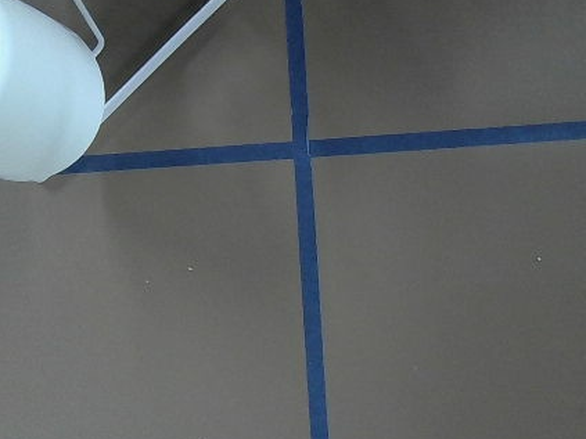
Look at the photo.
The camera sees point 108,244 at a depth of 14.3 inches.
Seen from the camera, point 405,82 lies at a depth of 14.5 inches.
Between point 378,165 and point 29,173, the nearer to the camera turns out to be point 29,173.
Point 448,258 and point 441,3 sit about 5.6 inches from each other.
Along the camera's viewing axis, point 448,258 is 14.3 inches out.
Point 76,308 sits 14.2 inches from the camera.
